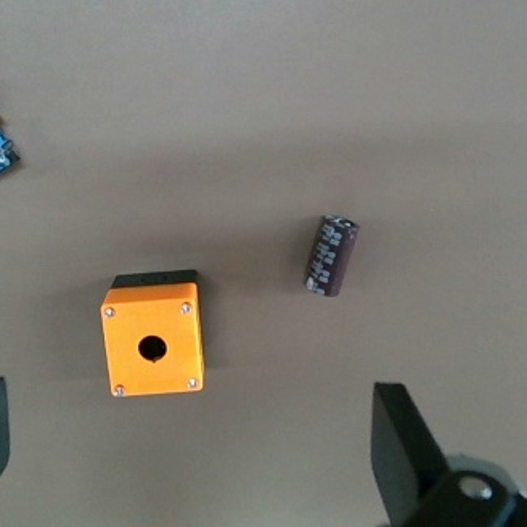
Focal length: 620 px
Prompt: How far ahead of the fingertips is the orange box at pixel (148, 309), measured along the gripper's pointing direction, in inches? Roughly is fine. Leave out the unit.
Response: 12

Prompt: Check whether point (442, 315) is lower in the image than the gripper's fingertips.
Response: no

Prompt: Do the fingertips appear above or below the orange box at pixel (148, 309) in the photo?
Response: below

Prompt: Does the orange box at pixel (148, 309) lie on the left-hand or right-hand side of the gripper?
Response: left

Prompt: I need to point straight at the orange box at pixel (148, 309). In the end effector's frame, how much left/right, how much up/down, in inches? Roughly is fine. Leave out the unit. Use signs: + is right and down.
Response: -2, 3

